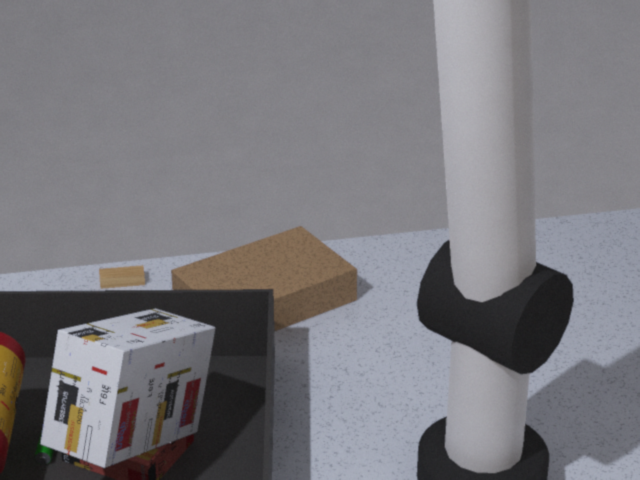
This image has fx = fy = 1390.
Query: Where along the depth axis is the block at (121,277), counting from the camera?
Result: About 141 cm from the camera.
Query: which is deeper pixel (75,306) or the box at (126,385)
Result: I think pixel (75,306).
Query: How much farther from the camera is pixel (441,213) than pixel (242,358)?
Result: Roughly 167 cm.
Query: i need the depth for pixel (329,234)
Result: Its depth is about 290 cm.
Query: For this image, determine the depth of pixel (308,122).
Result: 335 cm or so.
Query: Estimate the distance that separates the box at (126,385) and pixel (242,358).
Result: Somewhere around 27 cm.
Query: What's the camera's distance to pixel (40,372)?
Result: Pixel (40,372) sits about 129 cm away.
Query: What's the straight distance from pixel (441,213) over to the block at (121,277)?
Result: Estimated: 163 cm.
